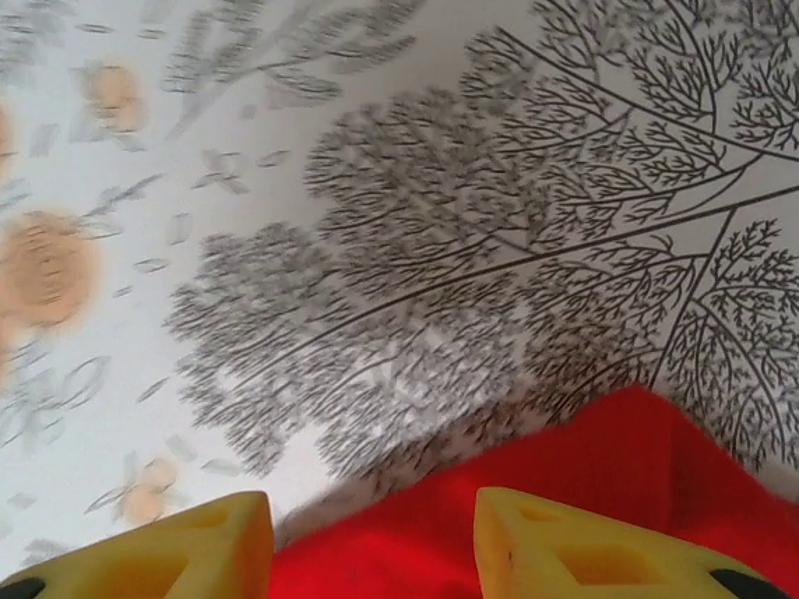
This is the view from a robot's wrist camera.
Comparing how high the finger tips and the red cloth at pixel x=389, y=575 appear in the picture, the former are higher.
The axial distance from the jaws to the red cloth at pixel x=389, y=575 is 1.6 centimeters.
